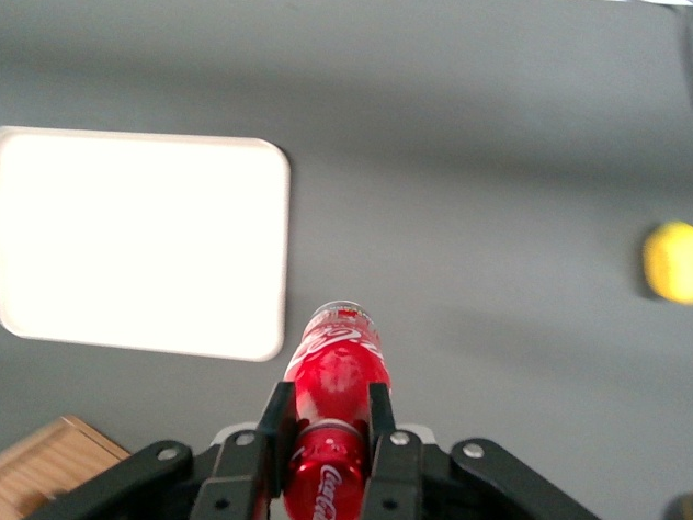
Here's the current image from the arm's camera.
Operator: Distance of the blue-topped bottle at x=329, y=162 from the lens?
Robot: Can't see any blue-topped bottle
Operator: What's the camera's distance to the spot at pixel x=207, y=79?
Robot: Approx. 19.5 inches
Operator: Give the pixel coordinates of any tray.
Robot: x=138, y=245
